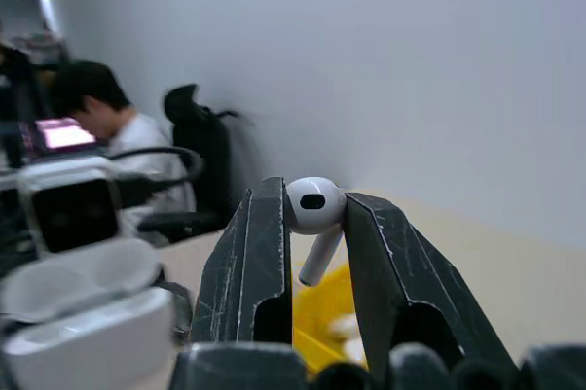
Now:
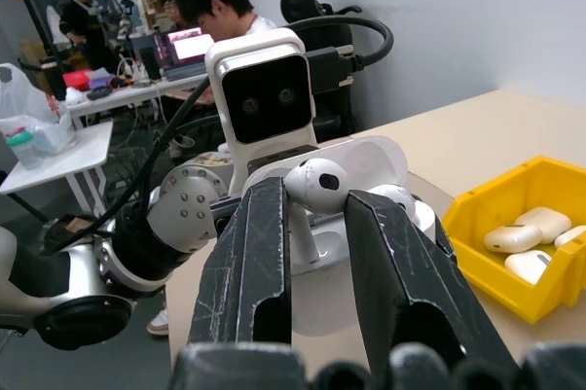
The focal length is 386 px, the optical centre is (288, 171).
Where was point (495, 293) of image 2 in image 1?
hidden
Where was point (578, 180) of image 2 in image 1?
hidden
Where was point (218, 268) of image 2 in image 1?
on the gripper
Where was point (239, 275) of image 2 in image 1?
on the gripper
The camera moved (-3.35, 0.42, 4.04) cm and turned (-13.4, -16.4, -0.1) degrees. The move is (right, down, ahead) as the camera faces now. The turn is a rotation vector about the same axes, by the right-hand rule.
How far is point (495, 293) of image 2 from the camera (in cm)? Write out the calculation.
In image 1: hidden, so can't triangulate
Estimated depth ≈ 34.0 cm
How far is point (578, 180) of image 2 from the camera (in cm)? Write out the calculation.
In image 1: hidden, so can't triangulate
Estimated depth ≈ 39.8 cm
